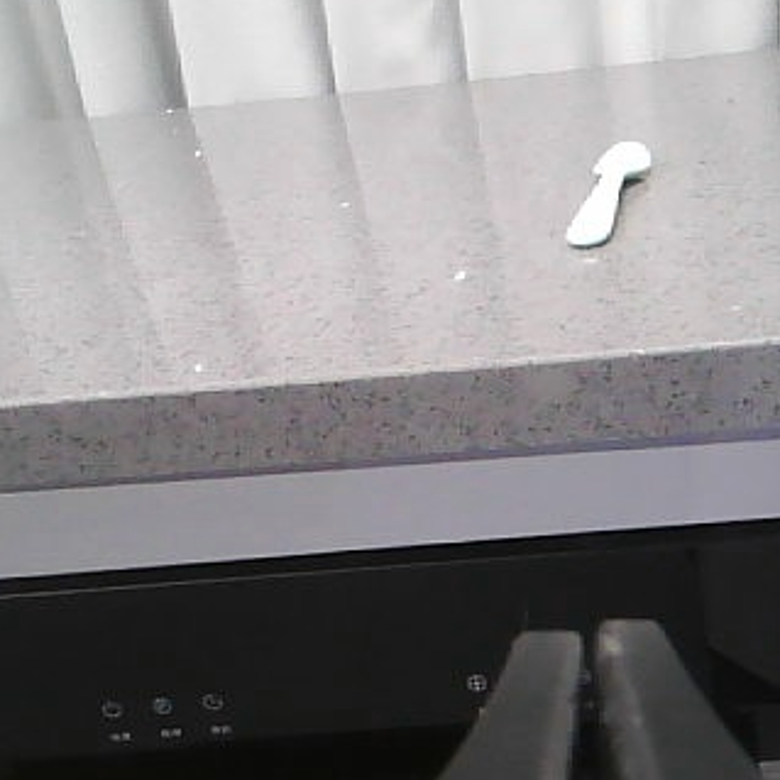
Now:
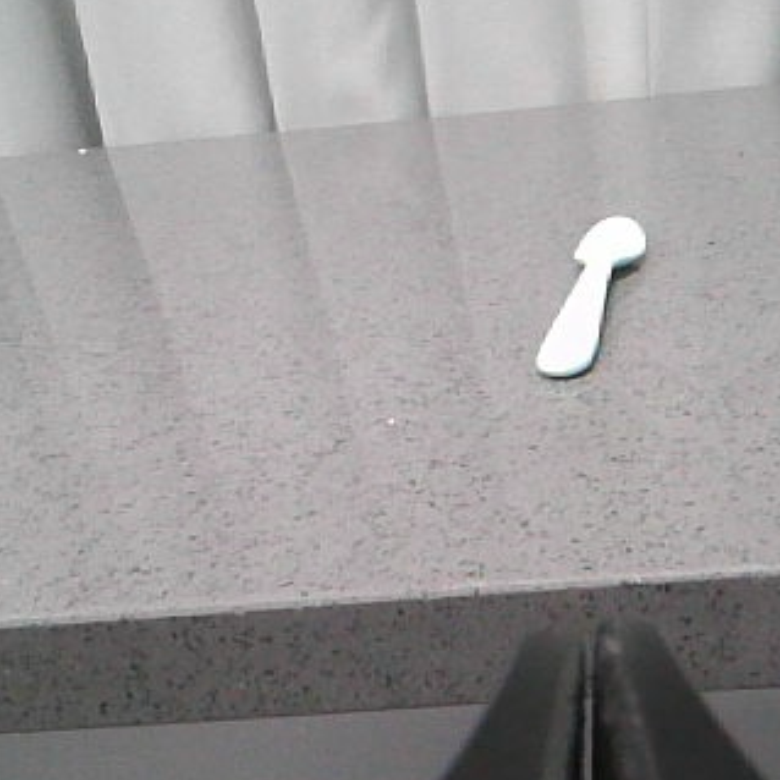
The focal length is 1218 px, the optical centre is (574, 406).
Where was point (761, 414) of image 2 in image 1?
[733, 264]
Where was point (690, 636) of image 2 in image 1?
[678, 395]
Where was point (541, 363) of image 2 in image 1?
[569, 238]
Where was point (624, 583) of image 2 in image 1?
[632, 354]
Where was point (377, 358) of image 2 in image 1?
[444, 240]
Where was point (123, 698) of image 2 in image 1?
[283, 445]
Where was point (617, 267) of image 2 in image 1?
[627, 178]
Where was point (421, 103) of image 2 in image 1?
[461, 69]
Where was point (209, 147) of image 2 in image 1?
[280, 105]
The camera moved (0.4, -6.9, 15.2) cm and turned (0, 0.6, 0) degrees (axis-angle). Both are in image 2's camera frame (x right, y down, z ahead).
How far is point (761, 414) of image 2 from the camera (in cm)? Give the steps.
Match in image 1: (733, 264)
Lens distortion: small
Without the rotation = (733, 264) rotated by (0, -0.6, 0) degrees = (720, 264)
Disparity in y = 264 - 414 = -150 px
Pixels from centre = 264 - 406 = -142 px
Depth = (focal length · move down - pixels from centre · move ahead) / disparity = (1218 · (-6.9) - (-142) · 15.2) / (-150) = (-8404.2 - (-2158.4)) / (-150) = -6245.8 / (-150) = 41.6 cm
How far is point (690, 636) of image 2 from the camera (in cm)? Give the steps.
Match in image 1: (678, 395)
Lens distortion: small
Without the rotation = (678, 395) rotated by (0, -0.6, 0) degrees = (665, 395)
Disparity in y = 395 - 636 = -241 px
Pixels from centre = 395 - 406 = -11 px
Depth = (focal length · move down - pixels from centre · move ahead) / disparity = (1218 · (-6.9) - (-11) · 15.2) / (-241) = (-8404.2 - (-167.2)) / (-241) = -8237 / (-241) = 34.2 cm
